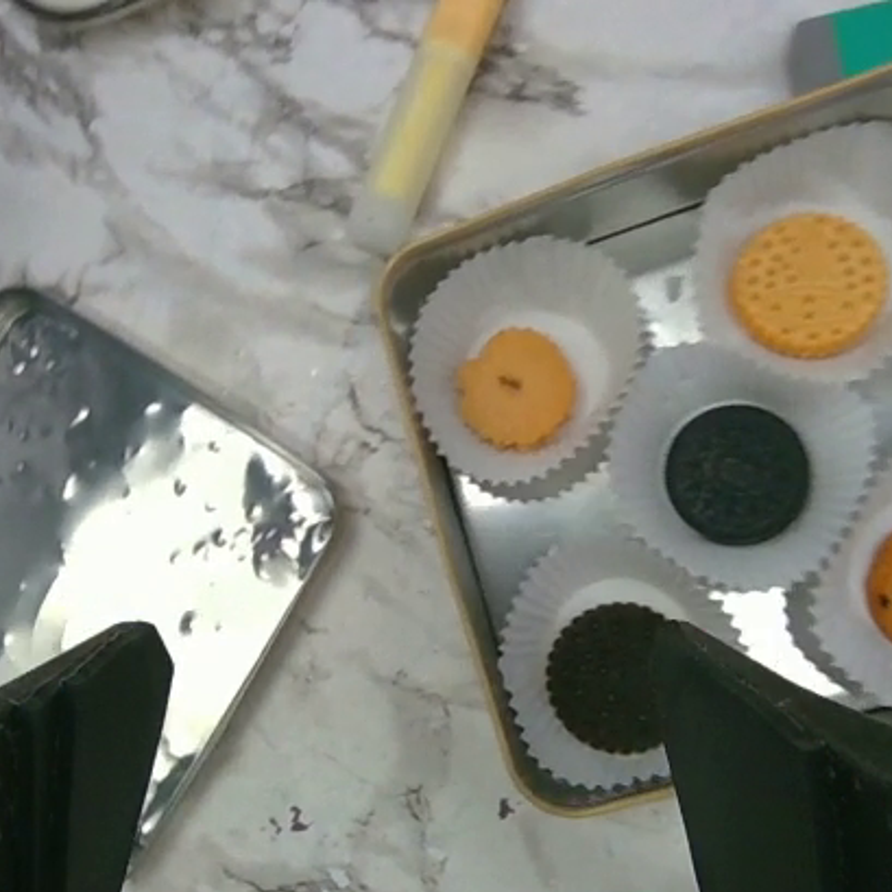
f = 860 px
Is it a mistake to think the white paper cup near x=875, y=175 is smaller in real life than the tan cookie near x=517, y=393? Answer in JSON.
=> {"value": "yes"}
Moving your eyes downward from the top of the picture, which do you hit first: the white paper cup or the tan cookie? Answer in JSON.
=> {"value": "the white paper cup"}
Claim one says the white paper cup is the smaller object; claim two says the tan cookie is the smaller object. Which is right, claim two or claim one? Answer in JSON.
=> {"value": "claim two"}
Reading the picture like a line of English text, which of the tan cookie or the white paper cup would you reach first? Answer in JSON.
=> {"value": "the tan cookie"}
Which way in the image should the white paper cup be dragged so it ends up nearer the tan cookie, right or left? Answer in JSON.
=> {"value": "left"}
